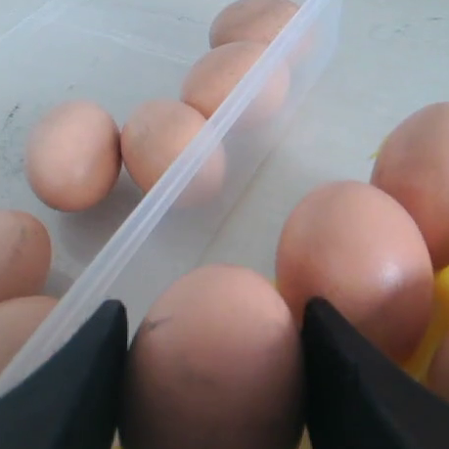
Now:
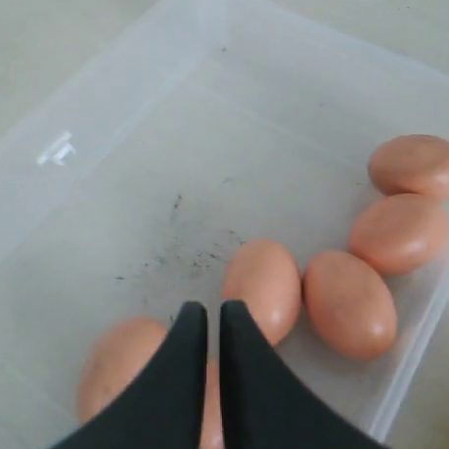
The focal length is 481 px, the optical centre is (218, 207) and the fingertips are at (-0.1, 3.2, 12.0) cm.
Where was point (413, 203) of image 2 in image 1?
[237, 44]
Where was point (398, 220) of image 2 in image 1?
[219, 57]
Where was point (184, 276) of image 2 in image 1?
[8, 172]
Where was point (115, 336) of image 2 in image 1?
out of view
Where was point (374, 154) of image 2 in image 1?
[214, 21]
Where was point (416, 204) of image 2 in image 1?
[240, 44]
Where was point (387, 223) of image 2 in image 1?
[208, 62]
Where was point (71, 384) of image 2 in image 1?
out of view
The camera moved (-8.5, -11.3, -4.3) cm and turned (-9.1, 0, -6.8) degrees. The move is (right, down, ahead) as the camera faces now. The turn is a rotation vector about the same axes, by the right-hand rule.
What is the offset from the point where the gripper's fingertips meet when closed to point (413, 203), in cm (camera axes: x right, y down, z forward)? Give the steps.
In image 1: (237, 44)
Lens distortion: small
Corrected for the turn = (237, 44) rotated by (9.1, 0, 6.8) degrees = (264, -43)
Parallax in y = -43 − 203 = -246 px
Pixels from centre = -43 − 207 = -250 px
Depth = (focal length × move down − pixels from centre × move ahead) / parallax = (481 × (-11.3) − (-250) × (-4.3)) / (-246) = (-5435.3 − 1075) / (-246) = -6510.3 / (-246) = 26.5 cm
Right of the camera = (x − centre x) × depth / focal length = (413 − 218) × 26.5 / 481 = 10.7 cm
Down from the camera = (y − centre y) × depth / focal length = (203 − 207) × 26.5 / 481 = -0.2 cm
Offset = (right, down, depth) − fingertips = (10.7, -0.2, 26.5) − (-0.1, 3.2, 12.0) = (10.8, -3.4, 14.5) cm
Would closing now pinch that exact spot? no
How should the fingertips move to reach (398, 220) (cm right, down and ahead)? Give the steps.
In image 1: (219, 57)
Lens distortion: small
Corrected for the turn = (219, 57) rotated by (9.1, 0, 6.8) degrees = (243, -31)
Parallax in y = -31 − 220 = -251 px
Pixels from centre = -31 − 207 = -238 px
Depth = (focal length × move down − pixels from centre × move ahead) / parallax = (481 × (-11.3) − (-238) × (-4.3)) / (-251) = (-5435.3 − 1023.4) / (-251) = -6458.7 / (-251) = 25.7 cm
Right of the camera = (x − centre x) × depth / focal length = (398 − 218) × 25.7 / 481 = 9.6 cm
Down from the camera = (y − centre y) × depth / focal length = (220 − 207) × 25.7 / 481 = 0.7 cm
Offset = (right, down, depth) − fingertips = (9.6, 0.7, 25.7) − (-0.1, 3.2, 12.0) = (9.7, -2.5, 13.7) cm
Would closing now pinch that exact spot? no
